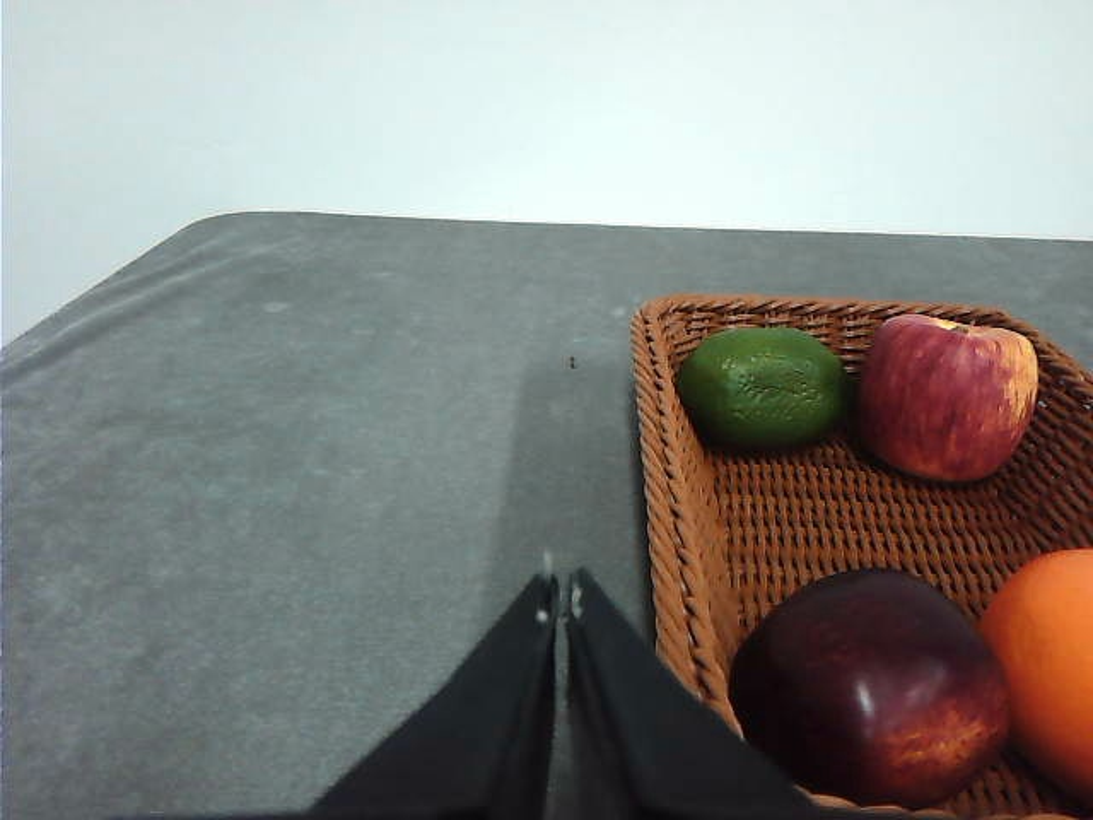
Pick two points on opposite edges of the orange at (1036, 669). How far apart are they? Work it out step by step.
Real size ≈ 5.8 cm
Edges: (1036, 559), (1036, 762)
Size in the image = 762 - 559 = 203 px
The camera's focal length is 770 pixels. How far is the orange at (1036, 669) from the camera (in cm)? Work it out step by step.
Depth = focal length × real size / size in the image = 770 × 5.8 / 203 = 22.0 cm
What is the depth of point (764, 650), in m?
0.212
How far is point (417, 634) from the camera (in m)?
0.284
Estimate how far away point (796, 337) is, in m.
0.364
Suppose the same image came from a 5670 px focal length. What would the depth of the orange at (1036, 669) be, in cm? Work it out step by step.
Depth = focal length × real size / size in the image = 5670 × 5.8 / 203 = 162.0 cm
